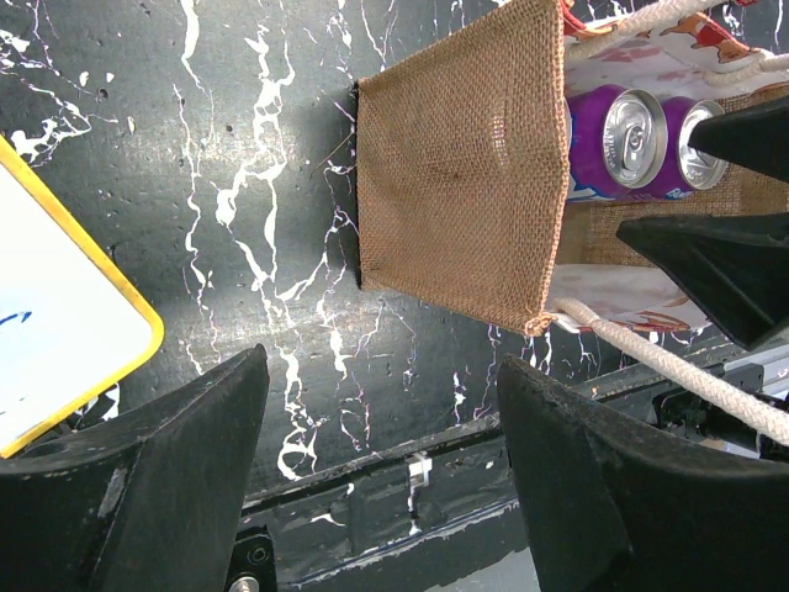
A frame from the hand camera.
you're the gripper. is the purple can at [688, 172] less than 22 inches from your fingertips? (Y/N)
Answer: Y
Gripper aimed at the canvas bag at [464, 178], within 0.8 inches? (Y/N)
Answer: N
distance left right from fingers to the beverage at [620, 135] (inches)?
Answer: 5.1 inches to the right
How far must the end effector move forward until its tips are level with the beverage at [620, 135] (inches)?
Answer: 6.2 inches
